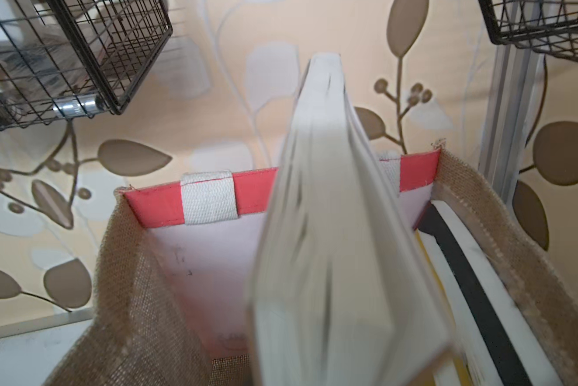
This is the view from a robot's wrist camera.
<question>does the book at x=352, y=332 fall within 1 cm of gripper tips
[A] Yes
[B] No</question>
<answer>B</answer>
